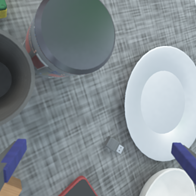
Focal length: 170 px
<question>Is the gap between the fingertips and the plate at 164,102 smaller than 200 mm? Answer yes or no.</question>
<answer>No</answer>
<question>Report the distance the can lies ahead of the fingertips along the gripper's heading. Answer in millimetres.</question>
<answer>25 mm</answer>
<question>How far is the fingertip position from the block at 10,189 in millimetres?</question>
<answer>137 mm</answer>
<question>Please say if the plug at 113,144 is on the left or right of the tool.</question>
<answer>Right</answer>
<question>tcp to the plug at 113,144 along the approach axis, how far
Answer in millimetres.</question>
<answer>131 mm</answer>
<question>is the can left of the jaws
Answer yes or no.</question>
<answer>Yes</answer>
